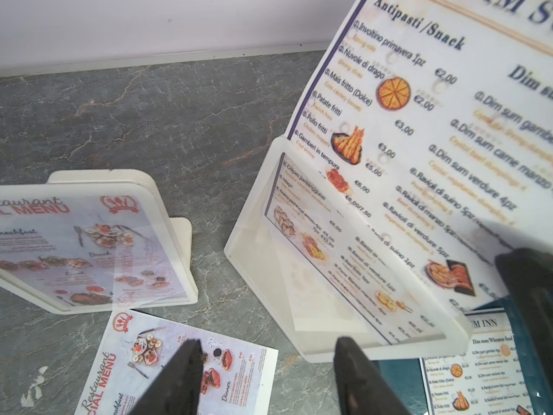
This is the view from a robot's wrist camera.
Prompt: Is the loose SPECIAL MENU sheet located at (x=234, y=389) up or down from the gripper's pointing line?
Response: down

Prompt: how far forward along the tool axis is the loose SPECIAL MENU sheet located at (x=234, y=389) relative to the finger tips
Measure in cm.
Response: 12.3

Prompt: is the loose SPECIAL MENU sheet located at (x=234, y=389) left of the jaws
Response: yes

